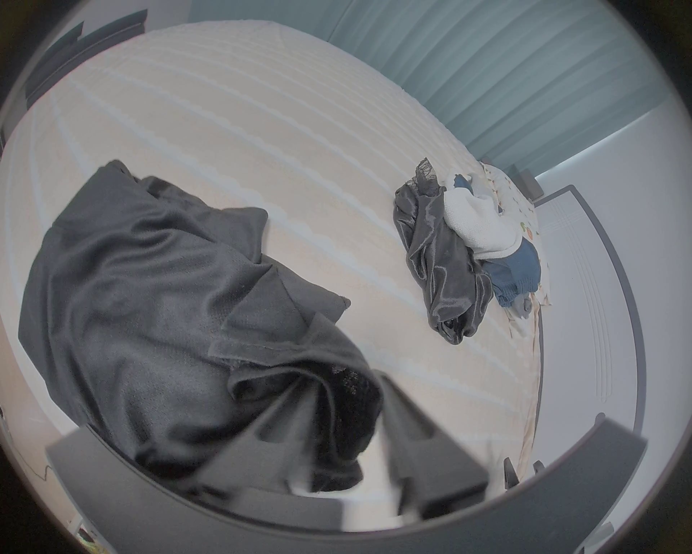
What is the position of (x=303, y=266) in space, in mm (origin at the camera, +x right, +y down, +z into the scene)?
(-39, -10, 171)

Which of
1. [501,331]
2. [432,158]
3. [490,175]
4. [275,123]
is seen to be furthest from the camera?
[490,175]

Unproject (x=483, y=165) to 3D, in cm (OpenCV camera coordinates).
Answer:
(77.1, -62.5, 79.8)

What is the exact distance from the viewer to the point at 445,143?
0.578 meters

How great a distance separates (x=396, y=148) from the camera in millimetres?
339

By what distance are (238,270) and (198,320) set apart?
0.134ft

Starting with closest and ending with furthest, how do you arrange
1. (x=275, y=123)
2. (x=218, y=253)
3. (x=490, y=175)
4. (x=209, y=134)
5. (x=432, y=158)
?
(x=218, y=253), (x=209, y=134), (x=275, y=123), (x=432, y=158), (x=490, y=175)

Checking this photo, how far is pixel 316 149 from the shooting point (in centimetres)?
22.7

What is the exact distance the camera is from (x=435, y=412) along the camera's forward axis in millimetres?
196

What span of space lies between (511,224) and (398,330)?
27.6 centimetres

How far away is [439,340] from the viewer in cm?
23.1

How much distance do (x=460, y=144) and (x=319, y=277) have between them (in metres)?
1.089

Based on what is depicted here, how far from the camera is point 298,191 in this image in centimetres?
19.2

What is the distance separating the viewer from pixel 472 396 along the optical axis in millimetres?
240

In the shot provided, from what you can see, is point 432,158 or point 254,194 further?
point 432,158

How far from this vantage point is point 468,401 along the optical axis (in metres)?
0.232

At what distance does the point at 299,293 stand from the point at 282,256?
0.145 feet

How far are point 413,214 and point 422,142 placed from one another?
1.235ft

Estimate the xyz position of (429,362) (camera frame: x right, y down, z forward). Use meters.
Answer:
(0.106, 0.108, 0.212)

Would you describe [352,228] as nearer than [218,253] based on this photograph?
No

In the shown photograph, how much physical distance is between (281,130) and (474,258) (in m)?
0.356

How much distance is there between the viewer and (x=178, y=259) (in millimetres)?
98

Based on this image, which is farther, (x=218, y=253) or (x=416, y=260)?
(x=416, y=260)
